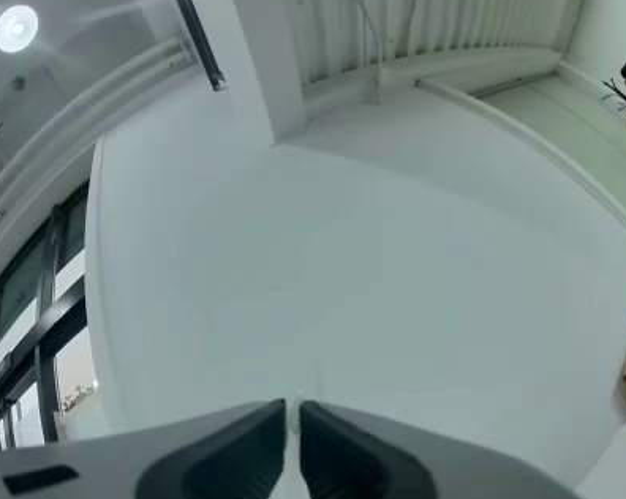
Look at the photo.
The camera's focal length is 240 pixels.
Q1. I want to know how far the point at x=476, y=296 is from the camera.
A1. Looks like 64.0 centimeters.

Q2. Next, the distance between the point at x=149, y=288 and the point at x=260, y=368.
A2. It's about 55.0 centimeters.

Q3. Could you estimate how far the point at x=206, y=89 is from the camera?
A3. Around 196.1 centimeters.

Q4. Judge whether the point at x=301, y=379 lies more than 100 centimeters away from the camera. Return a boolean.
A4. false

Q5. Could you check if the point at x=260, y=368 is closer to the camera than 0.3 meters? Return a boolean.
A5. false

